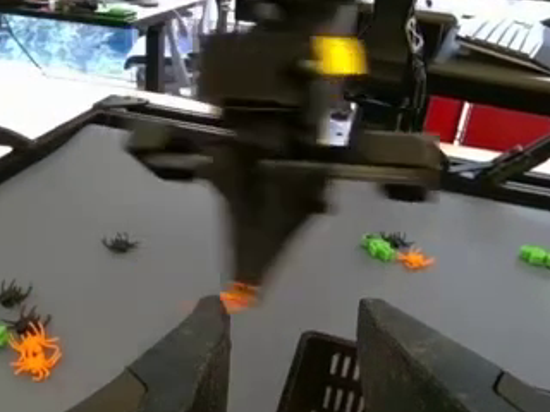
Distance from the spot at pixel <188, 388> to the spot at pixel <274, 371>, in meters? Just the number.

0.322

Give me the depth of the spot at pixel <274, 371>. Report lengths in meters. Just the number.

0.377

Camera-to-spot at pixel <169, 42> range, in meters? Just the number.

2.434

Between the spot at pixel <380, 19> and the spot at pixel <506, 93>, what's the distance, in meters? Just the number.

0.476

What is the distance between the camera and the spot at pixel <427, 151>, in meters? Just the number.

0.280

